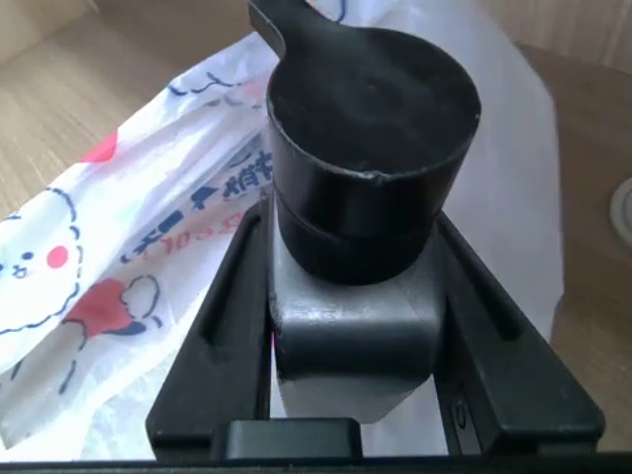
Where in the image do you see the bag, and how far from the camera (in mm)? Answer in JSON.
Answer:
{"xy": [55, 290], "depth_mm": 196}

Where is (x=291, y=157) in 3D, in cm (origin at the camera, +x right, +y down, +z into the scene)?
(-0.4, -1.2, 6.4)

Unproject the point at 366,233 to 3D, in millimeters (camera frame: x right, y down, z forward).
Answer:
(8, -1, 70)

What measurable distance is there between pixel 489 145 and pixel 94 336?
0.664ft

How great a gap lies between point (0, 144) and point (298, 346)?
409mm

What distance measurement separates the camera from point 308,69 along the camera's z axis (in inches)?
2.77

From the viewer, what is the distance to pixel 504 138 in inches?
5.96

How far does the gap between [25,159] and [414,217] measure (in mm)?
380

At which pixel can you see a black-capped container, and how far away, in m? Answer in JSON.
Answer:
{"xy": [370, 119], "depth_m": 0.064}

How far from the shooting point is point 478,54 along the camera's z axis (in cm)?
16.4

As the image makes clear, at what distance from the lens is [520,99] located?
0.16 m

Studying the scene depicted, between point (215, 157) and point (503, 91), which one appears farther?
point (215, 157)

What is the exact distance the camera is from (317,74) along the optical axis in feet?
0.23

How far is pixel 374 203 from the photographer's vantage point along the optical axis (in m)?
0.06

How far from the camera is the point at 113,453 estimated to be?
18.3cm

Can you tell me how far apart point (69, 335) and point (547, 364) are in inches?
8.55

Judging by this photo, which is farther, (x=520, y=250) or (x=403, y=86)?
(x=520, y=250)

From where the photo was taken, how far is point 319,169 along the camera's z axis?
60 mm

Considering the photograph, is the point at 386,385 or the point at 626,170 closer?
the point at 386,385
